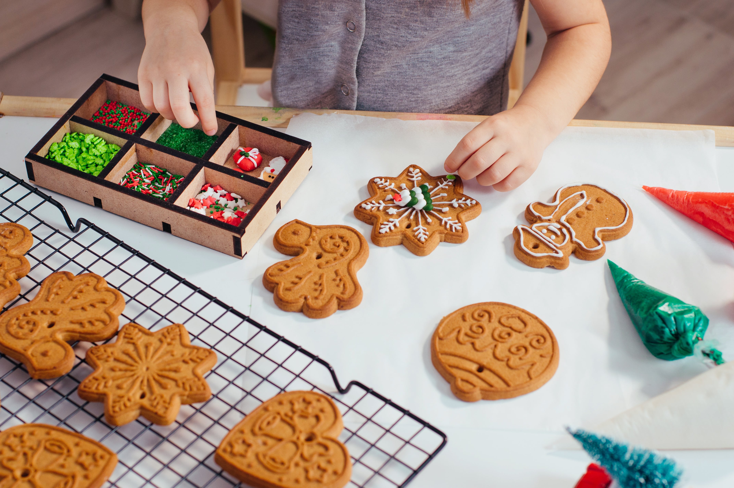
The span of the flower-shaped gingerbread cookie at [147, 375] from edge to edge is 80 mm.
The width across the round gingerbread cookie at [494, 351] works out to 77 mm.
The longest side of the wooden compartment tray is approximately 180 mm.
